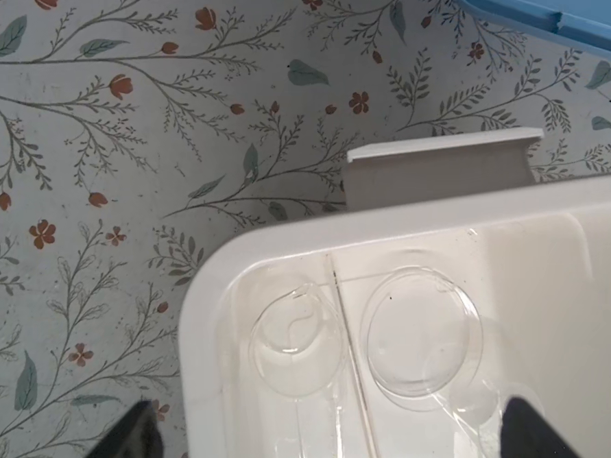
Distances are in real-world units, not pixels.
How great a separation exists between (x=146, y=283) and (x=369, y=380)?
0.174m

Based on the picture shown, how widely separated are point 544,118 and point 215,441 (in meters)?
0.337

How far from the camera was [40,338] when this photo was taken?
0.326 metres

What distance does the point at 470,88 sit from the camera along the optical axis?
0.357 metres

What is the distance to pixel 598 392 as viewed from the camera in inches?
10.92

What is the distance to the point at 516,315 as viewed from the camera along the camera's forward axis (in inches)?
14.60

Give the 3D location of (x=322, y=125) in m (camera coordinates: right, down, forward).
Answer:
(0.013, -0.074, 0.342)

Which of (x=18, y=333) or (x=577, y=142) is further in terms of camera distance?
(x=577, y=142)

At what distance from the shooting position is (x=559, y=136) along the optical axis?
0.370 meters

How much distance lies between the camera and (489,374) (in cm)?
37.2

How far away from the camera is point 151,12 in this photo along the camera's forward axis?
319mm

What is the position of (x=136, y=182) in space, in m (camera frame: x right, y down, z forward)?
(-0.117, -0.032, 0.327)

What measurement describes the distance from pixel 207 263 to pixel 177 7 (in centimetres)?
22.7

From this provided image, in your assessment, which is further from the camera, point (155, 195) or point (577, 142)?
point (577, 142)

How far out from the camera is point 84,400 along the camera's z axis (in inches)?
13.10

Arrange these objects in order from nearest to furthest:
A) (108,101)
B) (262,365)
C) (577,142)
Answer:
(108,101) < (262,365) < (577,142)

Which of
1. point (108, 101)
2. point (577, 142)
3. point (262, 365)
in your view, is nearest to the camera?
point (108, 101)

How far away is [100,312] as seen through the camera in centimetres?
33.0

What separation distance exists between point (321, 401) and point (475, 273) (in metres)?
0.148

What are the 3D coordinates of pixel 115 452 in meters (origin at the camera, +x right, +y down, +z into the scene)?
(-0.032, 0.034, 0.085)

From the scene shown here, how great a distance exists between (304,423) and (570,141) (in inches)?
11.72

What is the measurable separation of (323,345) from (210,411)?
0.611 feet
